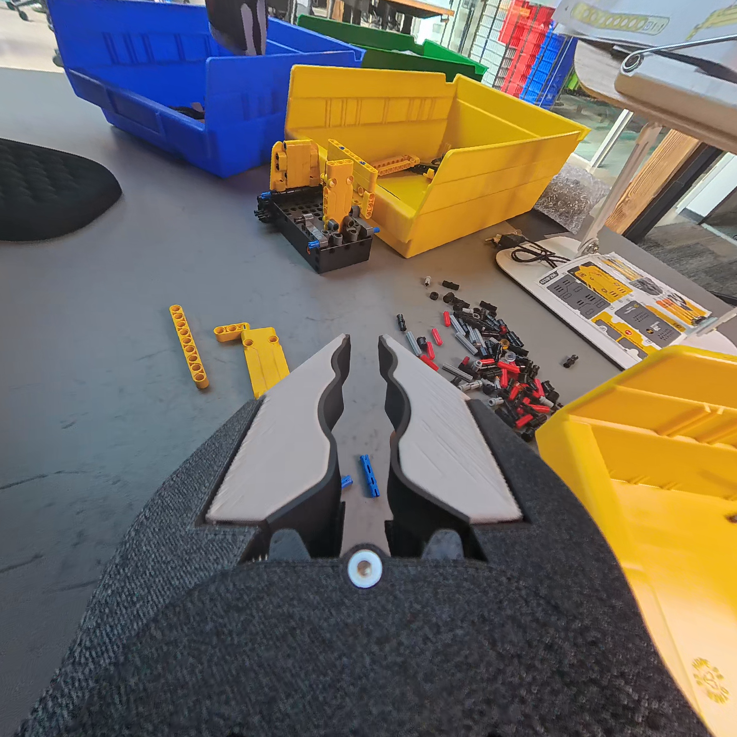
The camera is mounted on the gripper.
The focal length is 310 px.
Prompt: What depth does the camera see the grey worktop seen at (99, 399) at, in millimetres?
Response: About 176 mm

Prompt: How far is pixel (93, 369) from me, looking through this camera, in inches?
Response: About 7.4 in

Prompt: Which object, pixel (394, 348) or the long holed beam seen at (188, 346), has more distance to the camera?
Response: The long holed beam seen at (188, 346)

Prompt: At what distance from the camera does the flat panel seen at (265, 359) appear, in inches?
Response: About 8.0 in

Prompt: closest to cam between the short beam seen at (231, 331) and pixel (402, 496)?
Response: Pixel (402, 496)

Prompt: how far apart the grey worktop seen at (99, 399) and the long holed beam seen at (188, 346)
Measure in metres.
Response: About 0.054 m

